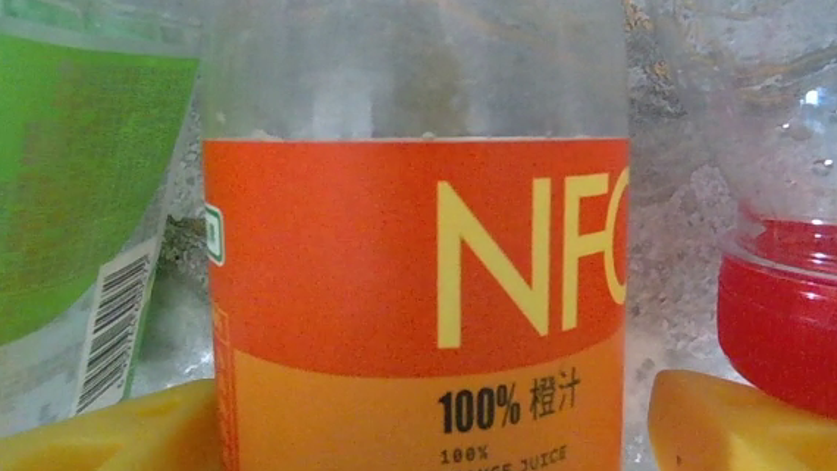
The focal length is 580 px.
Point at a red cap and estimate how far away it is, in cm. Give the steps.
Pixel: (818, 319)
Opposite edges: (809, 409), (819, 223)
Size in pixels = sqrt((819 - 809)**2 + (409 - 223)**2) = 186 px
Physical size ~ 2.4 cm
Depth = focal length * physical size / size in pixels = 580 * 2.4 / 186 = 7.5 cm
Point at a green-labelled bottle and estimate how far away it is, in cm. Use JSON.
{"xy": [56, 185], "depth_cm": 7.4}
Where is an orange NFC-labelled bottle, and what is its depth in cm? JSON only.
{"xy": [416, 273], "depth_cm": 5.6}
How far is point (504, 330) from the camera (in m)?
0.06
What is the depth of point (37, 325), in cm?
7.8
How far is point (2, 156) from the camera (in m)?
0.07
